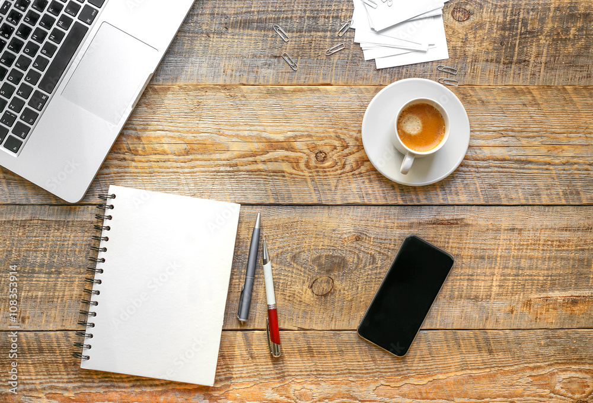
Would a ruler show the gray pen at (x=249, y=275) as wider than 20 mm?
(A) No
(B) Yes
(A)

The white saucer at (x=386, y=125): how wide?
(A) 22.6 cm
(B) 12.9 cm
(B)

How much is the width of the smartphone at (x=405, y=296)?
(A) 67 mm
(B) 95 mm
(A)

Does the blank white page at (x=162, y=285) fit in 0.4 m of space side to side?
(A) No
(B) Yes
(B)

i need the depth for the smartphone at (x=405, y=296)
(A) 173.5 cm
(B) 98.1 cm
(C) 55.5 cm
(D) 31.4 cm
(C)

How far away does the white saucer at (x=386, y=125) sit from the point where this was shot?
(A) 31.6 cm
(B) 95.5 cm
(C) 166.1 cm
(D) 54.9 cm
(D)

